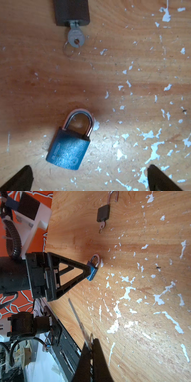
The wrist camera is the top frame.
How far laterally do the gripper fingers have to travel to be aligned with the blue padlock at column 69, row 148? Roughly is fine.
left: 20 millimetres

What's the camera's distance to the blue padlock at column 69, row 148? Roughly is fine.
~125 millimetres

